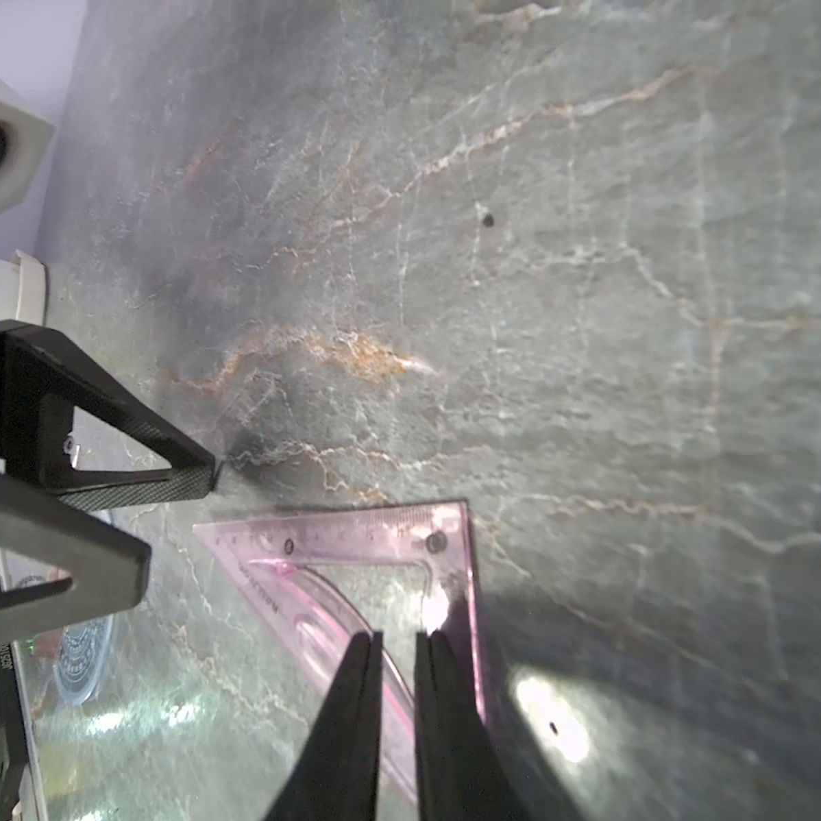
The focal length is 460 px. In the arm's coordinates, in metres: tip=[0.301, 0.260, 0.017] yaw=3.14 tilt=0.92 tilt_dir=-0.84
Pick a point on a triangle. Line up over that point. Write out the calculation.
Triangle: at (375, 540)
Where the gripper would land: (432, 647)
Offset right in the picture ≈ -0.018 m
Offset up in the picture ≈ 0.020 m
Picture right, in the arm's axes = (cos(yaw), sin(yaw)) = (cos(3.14), sin(3.14)) = (-1.000, 0.002)
Picture up, in the arm's axes = (-sin(yaw), cos(yaw)) = (-0.002, -1.000)
Move = offset right × picture right + offset up × picture up = -0.018 × (-1.000, 0.002) + 0.020 × (-0.002, -1.000) = (0.018, -0.020) m
New position = tip + move = (0.301, 0.260) + (0.018, -0.020) = (0.319, 0.240) m
Distance to move = √(0.018² + (-0.020)²) = 0.027 m
Lined up to begin with (within 0.02 m)? 0.027 ≥ 0.02, so no
